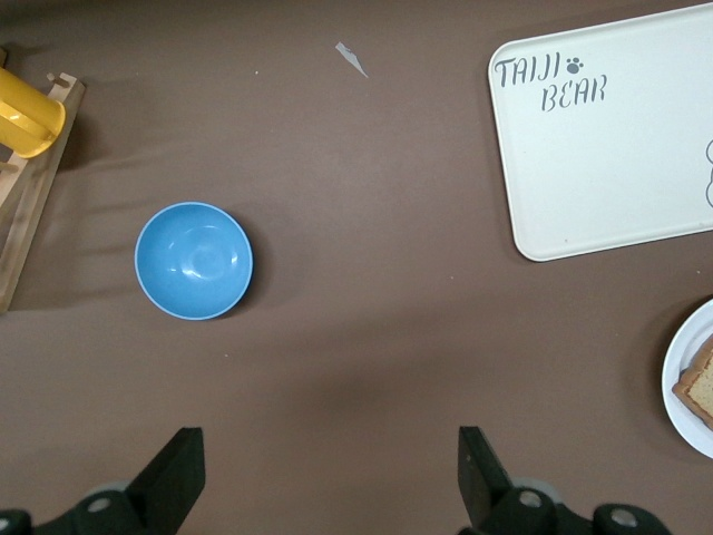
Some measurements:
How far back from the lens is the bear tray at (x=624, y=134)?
52.0 centimetres
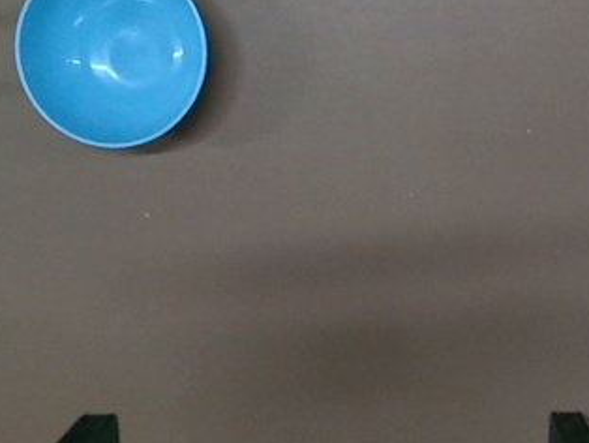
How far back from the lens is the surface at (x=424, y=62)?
52.9 centimetres
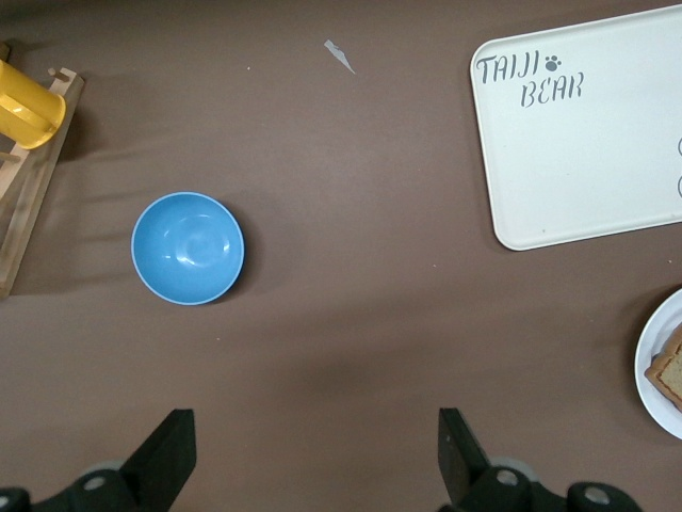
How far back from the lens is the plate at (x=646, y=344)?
52.0 centimetres
